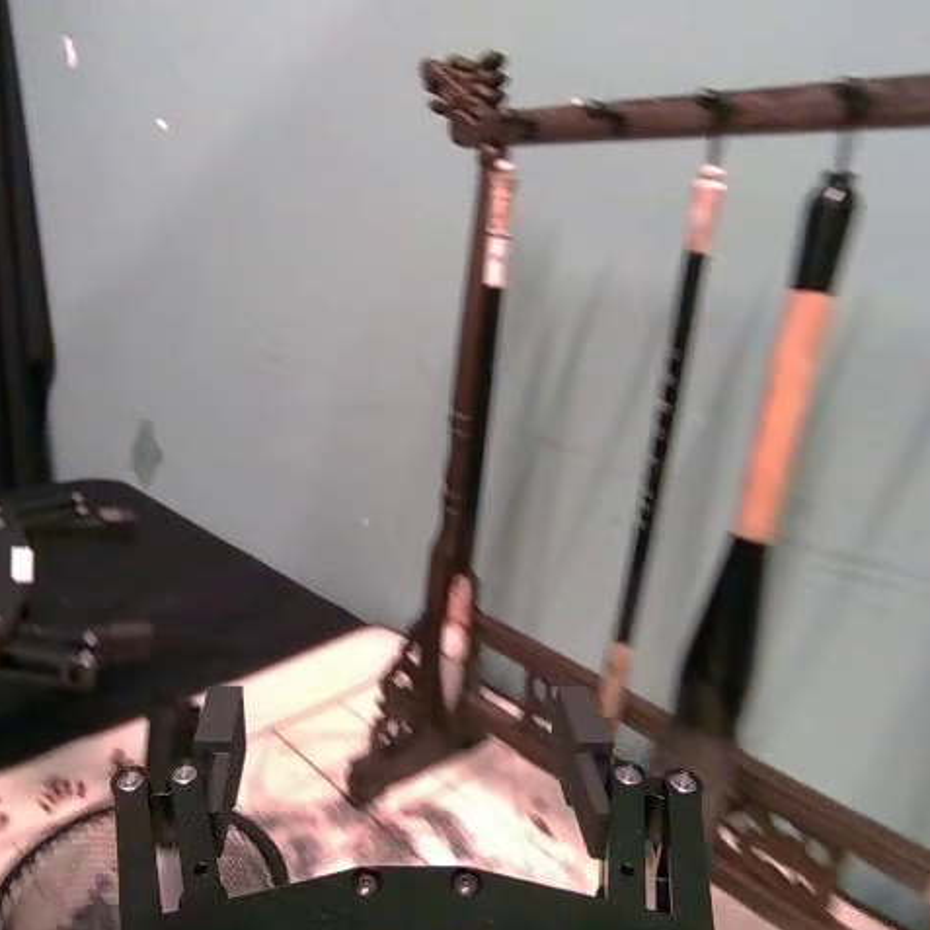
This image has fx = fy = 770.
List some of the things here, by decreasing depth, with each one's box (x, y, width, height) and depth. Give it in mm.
- calligraphy brush: [655, 160, 203, 671]; 264 mm
- calligraphy brush: [601, 92, 126, 631]; 251 mm

